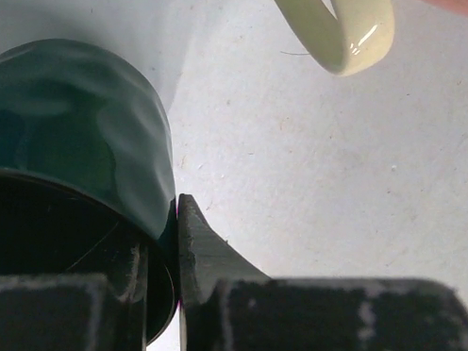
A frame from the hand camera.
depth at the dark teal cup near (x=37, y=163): 88 millimetres
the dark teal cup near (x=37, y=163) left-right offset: 28 millimetres to the left
